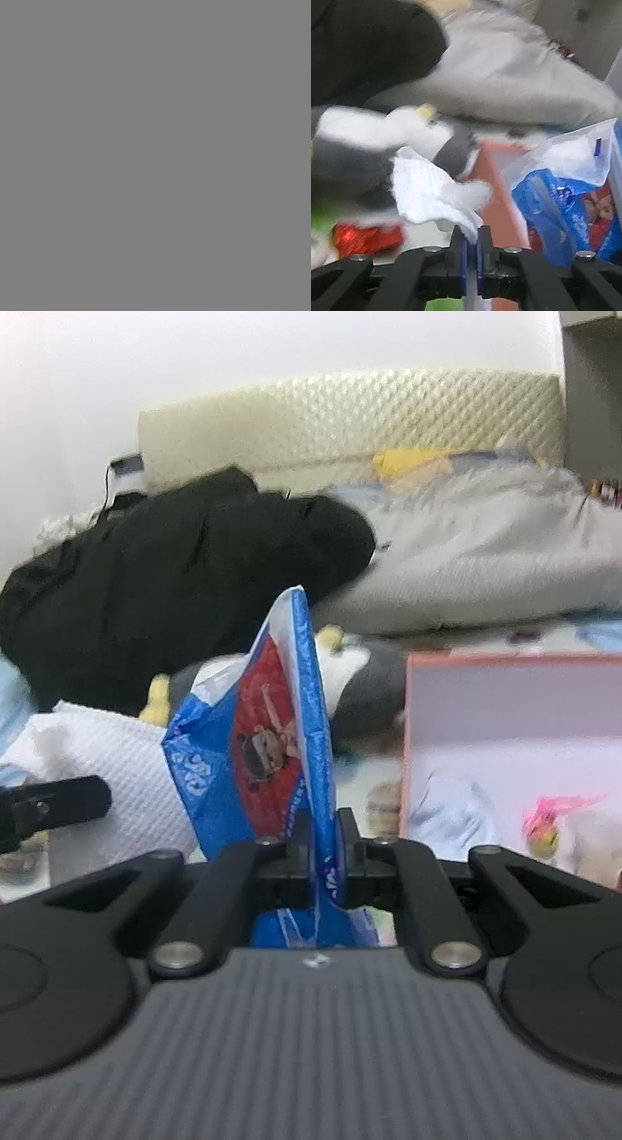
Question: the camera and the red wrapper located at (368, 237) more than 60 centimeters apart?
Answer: No.

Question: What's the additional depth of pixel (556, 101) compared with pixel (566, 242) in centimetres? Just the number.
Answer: 69.6

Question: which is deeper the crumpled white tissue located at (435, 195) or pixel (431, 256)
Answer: crumpled white tissue located at (435, 195)

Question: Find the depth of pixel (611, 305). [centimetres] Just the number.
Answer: 6.6

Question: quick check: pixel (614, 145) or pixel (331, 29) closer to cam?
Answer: pixel (614, 145)

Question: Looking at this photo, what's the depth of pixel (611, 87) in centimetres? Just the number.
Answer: 198.7

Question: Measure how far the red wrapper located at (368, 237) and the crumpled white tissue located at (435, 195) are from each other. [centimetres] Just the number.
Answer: 32.2

